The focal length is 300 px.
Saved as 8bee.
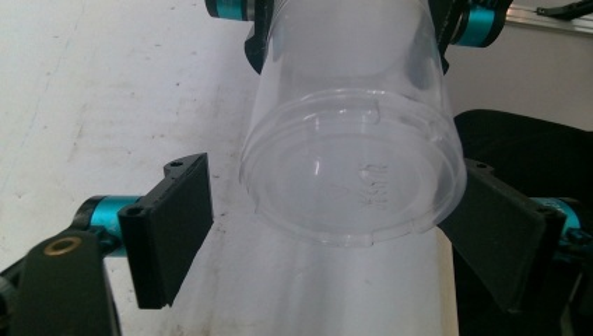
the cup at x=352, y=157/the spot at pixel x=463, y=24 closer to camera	the cup at x=352, y=157
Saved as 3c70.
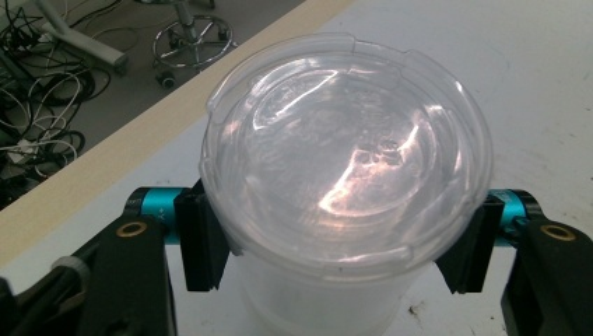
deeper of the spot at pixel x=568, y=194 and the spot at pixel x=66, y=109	the spot at pixel x=66, y=109
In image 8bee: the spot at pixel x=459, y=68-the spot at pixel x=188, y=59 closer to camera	the spot at pixel x=188, y=59
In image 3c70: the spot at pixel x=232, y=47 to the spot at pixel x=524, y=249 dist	1.40 m
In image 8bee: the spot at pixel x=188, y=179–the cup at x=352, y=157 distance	0.05 m
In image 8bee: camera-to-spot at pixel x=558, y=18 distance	0.94 m
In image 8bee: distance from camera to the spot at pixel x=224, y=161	0.22 m
